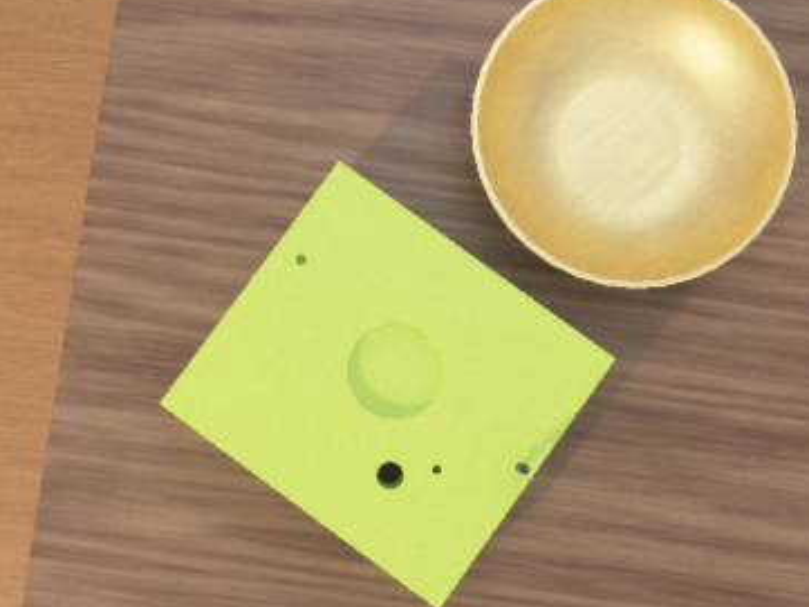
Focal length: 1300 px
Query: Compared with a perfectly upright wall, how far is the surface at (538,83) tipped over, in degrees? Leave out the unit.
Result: 57
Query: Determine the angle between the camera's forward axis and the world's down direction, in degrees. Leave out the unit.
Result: 5
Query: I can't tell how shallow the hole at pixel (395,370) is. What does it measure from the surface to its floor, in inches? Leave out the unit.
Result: 0.2
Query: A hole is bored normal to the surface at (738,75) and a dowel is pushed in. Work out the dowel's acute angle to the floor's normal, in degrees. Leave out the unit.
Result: 49
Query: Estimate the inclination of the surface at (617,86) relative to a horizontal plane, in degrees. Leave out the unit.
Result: 1
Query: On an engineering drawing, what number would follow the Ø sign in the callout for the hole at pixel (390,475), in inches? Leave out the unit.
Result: 0.5
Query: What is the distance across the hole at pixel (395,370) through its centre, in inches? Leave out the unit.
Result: 1.9
